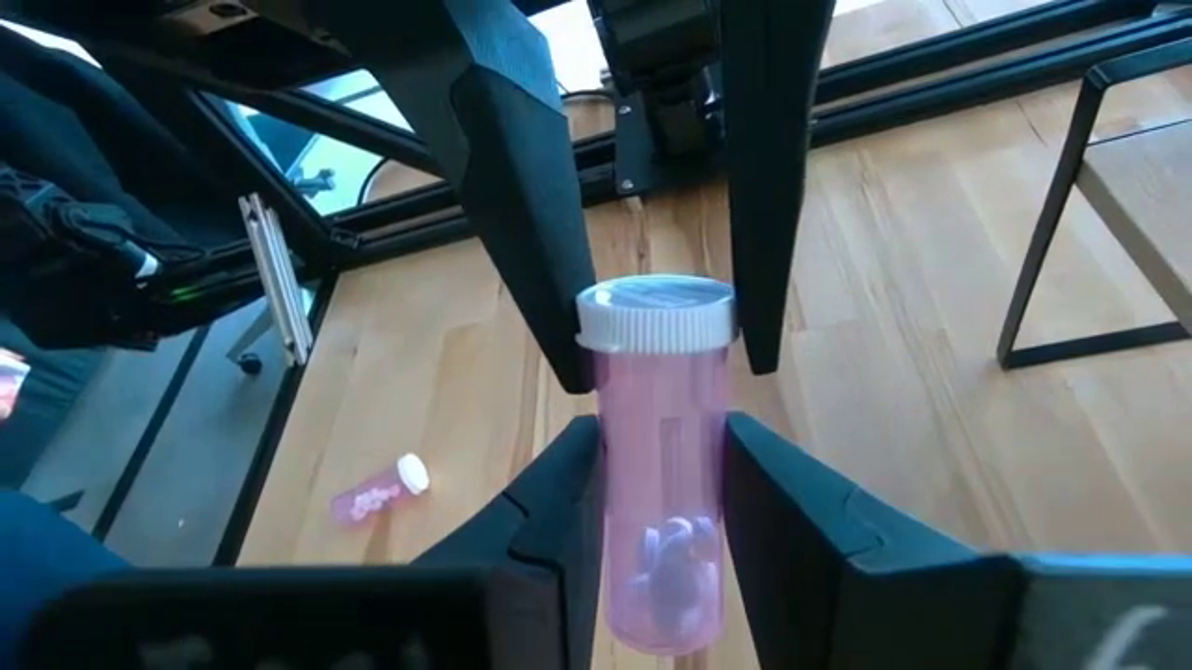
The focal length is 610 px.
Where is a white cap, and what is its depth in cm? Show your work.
Position in the image: (647, 313)
Edges: (580, 313), (732, 313)
Apparent size = 732 - 580 = 152 px
Real size ≈ 2.3 cm
Depth = focal length * real size / apparent size = 610 * 2.3 / 152 = 9.2 cm
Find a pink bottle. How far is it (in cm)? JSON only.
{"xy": [403, 481], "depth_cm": 39.9}
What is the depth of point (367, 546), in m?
0.394
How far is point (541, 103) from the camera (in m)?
0.104
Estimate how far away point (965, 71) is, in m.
0.449
